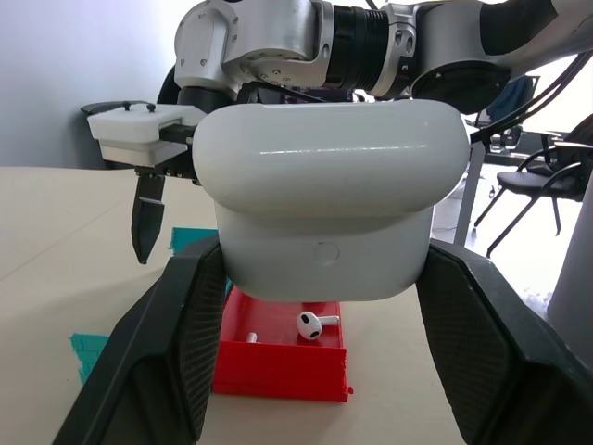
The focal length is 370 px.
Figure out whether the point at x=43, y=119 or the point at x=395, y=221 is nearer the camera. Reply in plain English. It looks like the point at x=395, y=221 is nearer.
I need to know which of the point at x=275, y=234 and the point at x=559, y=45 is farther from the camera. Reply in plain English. The point at x=559, y=45 sits farther back.
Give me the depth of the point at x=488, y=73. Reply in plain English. The camera is 9.8 inches from the point at x=488, y=73.
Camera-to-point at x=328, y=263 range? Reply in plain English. Roughly 3.4 inches from the viewpoint.
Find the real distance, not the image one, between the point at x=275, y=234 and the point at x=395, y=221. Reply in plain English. My estimate is 1.0 inches.
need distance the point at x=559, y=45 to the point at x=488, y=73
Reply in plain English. Just about 1.7 inches.
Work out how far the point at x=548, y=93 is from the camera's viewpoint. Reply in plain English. Estimated at 11.5 inches.
